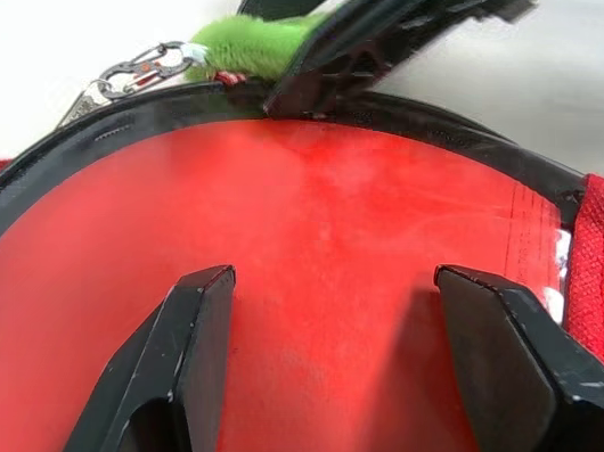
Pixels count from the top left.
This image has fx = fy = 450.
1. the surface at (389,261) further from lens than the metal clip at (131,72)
nope
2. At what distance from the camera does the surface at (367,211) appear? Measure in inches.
5.0 in
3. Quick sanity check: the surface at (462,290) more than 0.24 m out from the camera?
nope
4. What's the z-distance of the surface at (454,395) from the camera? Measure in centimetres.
9.4 cm
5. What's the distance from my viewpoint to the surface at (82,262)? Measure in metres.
0.113 m
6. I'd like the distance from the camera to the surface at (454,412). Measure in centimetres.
9.2 cm
